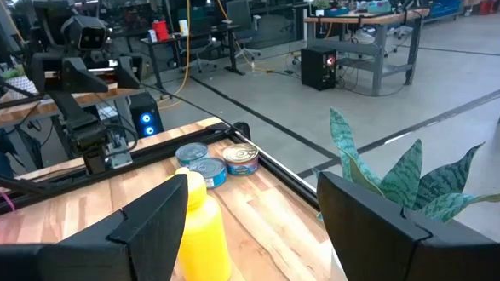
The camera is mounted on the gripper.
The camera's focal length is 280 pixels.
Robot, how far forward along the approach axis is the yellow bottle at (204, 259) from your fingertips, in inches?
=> 7.5 inches from the fingertips.
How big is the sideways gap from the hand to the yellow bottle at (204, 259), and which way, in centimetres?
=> Should be 4.8 centimetres to the left.
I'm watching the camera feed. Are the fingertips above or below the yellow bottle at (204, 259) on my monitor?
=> The fingertips appear above the yellow bottle at (204, 259) in the picture.
